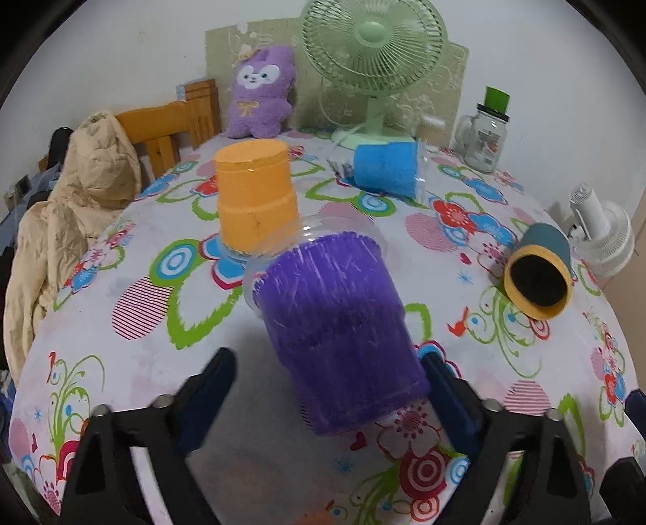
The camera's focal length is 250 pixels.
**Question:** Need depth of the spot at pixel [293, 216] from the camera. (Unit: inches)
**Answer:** approximately 7.1in

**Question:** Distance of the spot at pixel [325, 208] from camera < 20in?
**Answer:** yes

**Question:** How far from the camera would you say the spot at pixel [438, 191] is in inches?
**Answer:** approximately 11.8in

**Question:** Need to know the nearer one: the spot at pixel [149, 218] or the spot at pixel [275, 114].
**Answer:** the spot at pixel [149, 218]

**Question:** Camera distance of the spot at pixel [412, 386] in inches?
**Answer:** approximately 3.0in

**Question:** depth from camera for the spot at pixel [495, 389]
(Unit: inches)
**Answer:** approximately 4.8in

